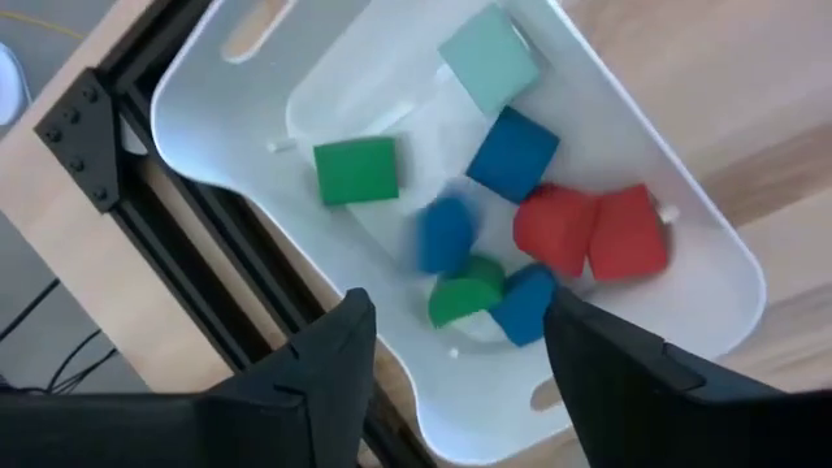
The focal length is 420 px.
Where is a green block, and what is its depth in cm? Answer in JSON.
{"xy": [356, 161], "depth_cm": 21.3}
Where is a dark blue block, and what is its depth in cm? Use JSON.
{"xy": [446, 220], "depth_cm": 21.4}
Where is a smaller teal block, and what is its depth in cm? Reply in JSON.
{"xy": [486, 56], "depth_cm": 19.4}
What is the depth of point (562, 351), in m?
0.092
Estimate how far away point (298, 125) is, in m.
0.231
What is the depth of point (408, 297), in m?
0.237
